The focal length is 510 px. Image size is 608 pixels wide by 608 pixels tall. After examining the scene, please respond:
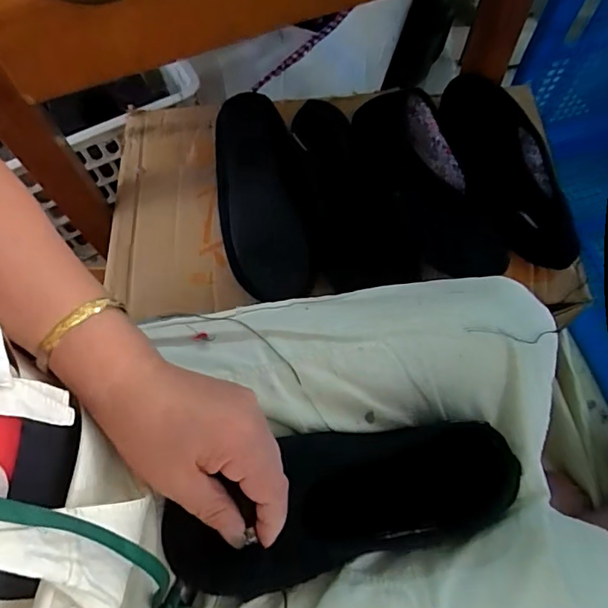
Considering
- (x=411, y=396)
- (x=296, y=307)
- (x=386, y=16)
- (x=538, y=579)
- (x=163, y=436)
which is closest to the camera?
(x=163, y=436)

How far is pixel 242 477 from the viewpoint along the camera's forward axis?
0.276m

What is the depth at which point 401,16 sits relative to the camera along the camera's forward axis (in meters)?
0.905

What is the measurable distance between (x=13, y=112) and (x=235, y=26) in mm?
217

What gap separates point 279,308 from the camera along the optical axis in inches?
16.93

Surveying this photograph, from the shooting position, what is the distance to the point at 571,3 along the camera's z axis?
2.158 ft

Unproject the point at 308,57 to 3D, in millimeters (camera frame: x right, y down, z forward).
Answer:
(9, -454, 934)

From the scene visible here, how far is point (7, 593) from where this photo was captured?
8.76 inches

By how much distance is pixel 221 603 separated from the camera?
33.4 cm

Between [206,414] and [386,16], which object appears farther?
[386,16]

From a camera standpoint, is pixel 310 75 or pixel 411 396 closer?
pixel 411 396

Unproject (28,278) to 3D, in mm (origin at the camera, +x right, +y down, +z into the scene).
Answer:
(-156, -15, 286)

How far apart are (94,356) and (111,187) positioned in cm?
59.9

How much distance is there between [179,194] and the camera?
0.625 meters

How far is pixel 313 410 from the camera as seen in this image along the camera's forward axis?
381mm

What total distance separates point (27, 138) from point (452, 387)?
447 mm

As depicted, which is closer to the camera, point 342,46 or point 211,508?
point 211,508

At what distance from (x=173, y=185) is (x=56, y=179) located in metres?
0.141

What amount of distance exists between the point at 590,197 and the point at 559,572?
2.535 ft

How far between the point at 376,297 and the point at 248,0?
282 mm

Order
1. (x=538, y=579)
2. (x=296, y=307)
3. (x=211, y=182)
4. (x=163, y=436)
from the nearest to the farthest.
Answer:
(x=163, y=436)
(x=538, y=579)
(x=296, y=307)
(x=211, y=182)

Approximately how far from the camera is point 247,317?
0.421 metres

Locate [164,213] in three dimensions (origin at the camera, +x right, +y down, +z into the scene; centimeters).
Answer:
(-17.2, -11.1, 62.3)
